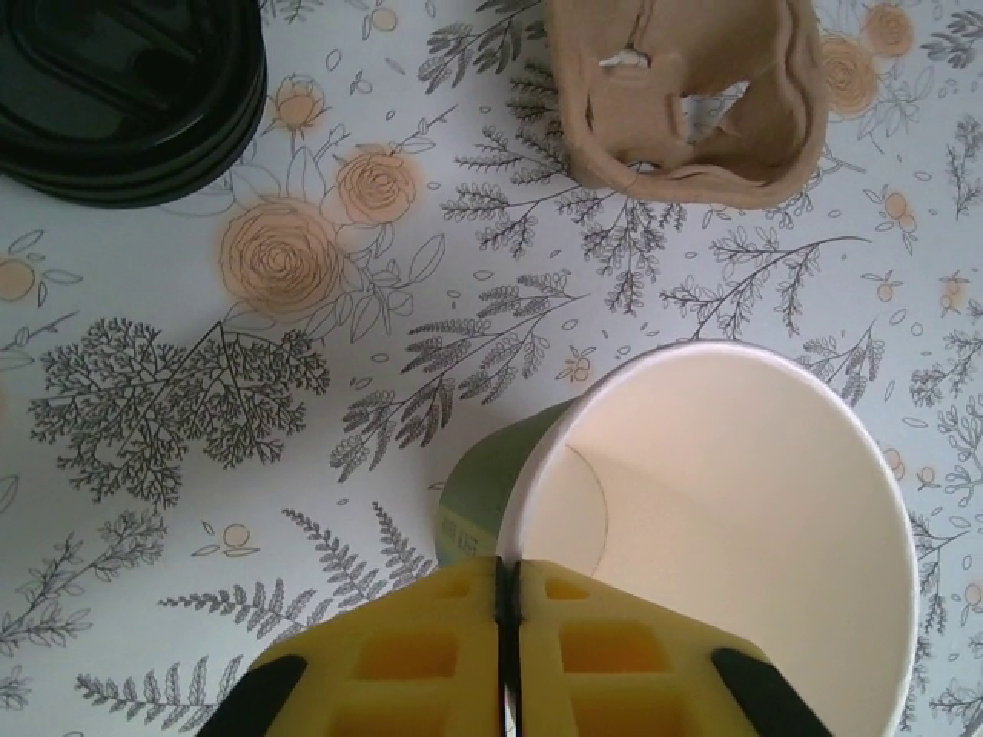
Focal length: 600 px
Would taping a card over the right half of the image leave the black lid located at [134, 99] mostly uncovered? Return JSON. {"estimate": "yes"}
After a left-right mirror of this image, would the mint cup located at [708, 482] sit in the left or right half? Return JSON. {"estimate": "left"}
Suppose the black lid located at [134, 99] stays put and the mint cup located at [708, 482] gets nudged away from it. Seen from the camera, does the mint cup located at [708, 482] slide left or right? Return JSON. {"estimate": "right"}
